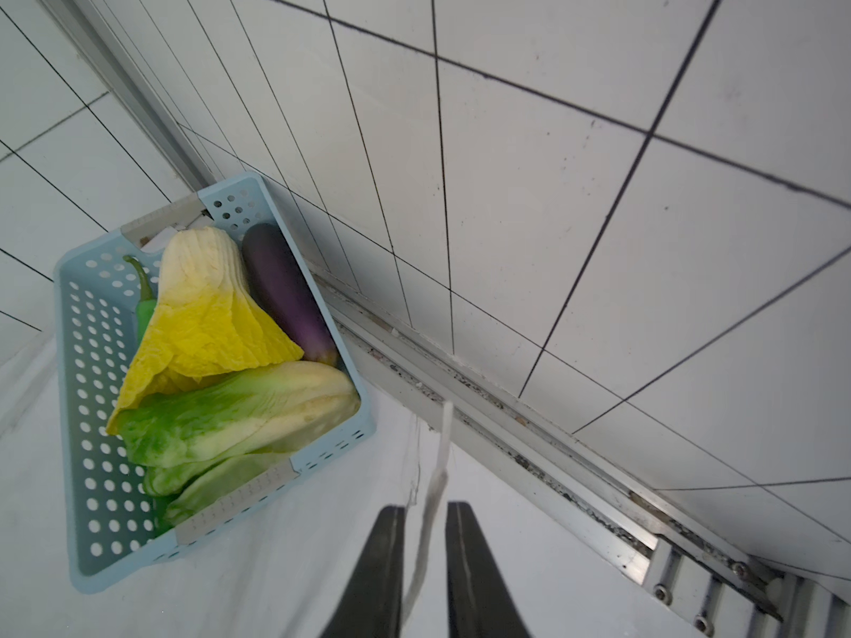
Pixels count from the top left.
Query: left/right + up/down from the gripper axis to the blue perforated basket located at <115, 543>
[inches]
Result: left by 8.8; down by 6.3
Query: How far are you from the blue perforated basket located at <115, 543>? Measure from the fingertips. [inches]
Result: 11.4
